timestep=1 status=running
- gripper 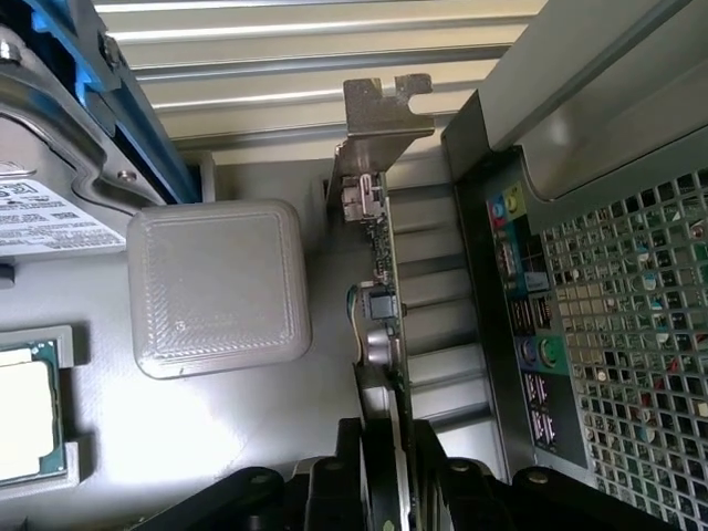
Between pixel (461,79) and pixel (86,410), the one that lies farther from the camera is pixel (461,79).
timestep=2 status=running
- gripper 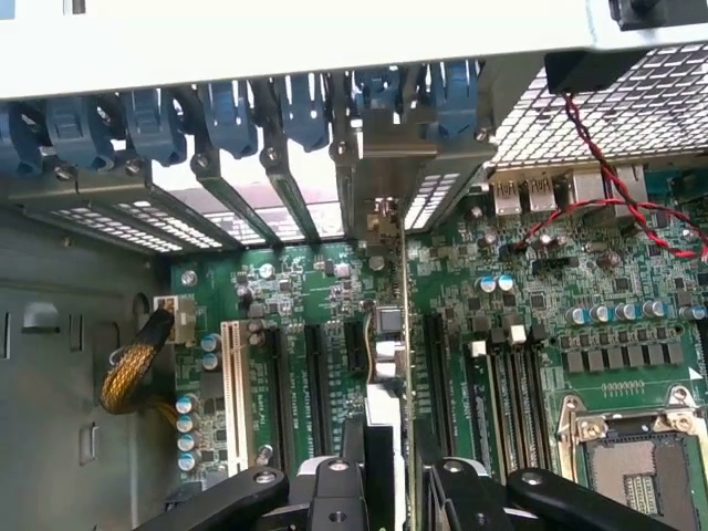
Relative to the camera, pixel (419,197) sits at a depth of 165 millimeters.
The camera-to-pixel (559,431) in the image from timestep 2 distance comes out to 220 millimeters.
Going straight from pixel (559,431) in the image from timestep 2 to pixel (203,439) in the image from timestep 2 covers 181 millimeters.
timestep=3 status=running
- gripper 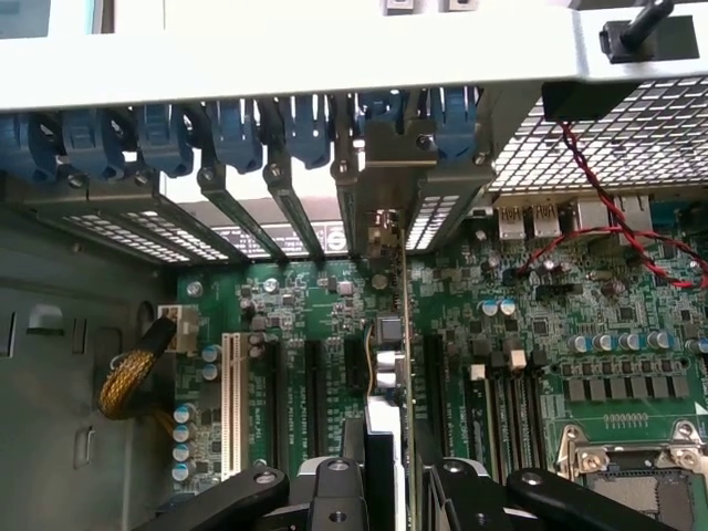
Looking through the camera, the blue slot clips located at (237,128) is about 117 millimeters away.
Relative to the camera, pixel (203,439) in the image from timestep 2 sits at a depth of 220 millimeters.
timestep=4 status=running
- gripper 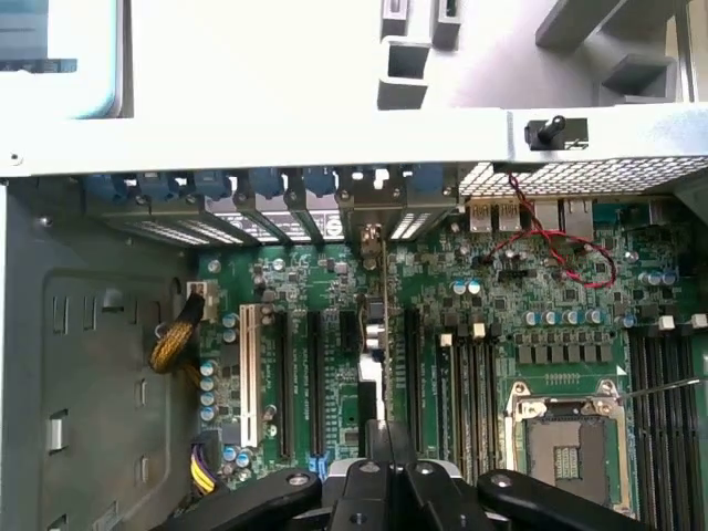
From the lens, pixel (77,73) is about 269 millimeters away.
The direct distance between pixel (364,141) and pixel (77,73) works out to 237 millimeters.
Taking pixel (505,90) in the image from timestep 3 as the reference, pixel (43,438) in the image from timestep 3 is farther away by 28 millimeters.
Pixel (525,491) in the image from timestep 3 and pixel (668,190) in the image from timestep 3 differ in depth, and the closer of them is pixel (525,491) in the image from timestep 3.
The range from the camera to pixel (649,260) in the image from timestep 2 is 231 millimeters.
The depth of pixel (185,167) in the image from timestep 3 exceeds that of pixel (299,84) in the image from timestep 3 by 35 millimeters.
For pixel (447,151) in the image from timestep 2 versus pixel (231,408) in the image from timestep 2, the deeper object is pixel (231,408) in the image from timestep 2.
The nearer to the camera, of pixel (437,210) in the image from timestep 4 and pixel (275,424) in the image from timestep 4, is pixel (437,210) in the image from timestep 4.
